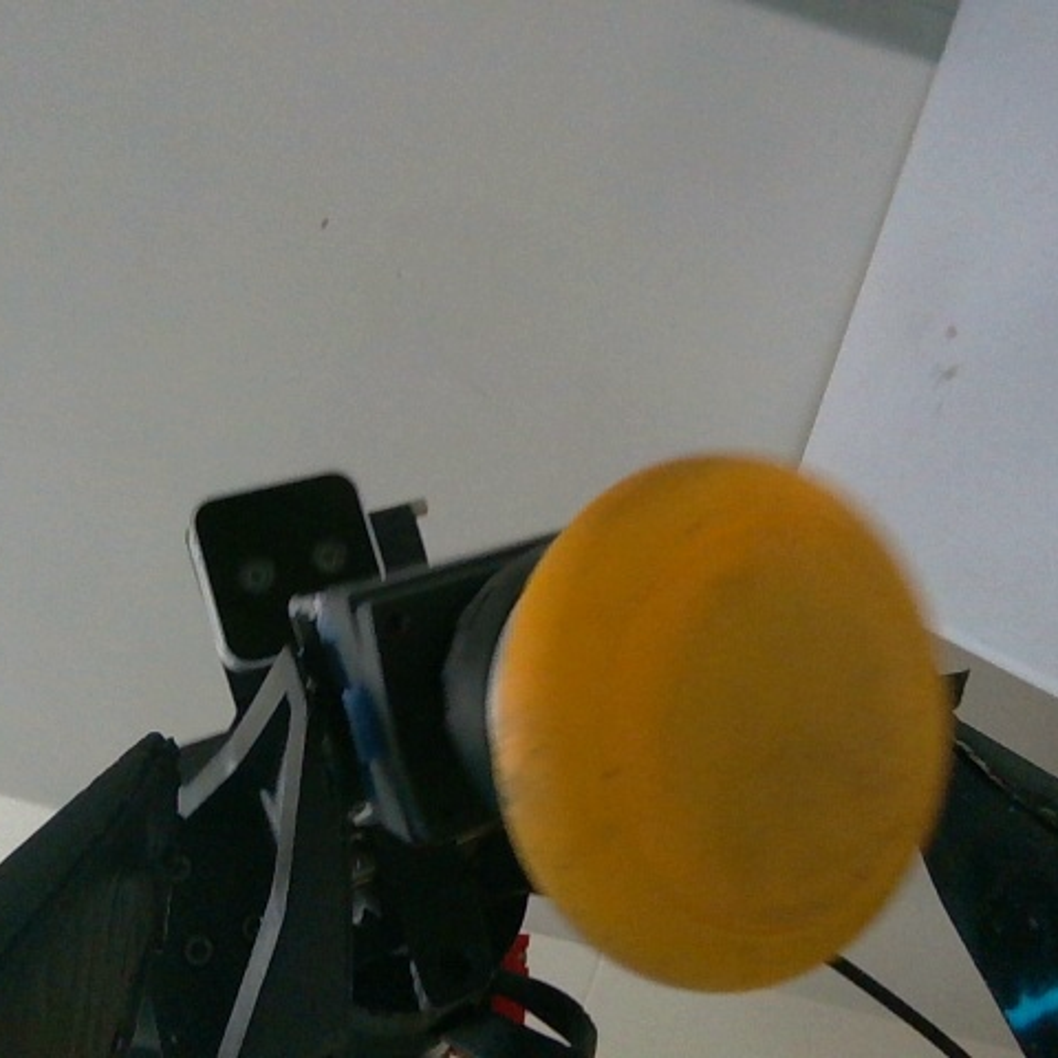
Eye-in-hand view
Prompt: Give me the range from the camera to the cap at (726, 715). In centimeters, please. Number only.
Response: 6

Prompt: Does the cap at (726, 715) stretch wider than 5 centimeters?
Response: No

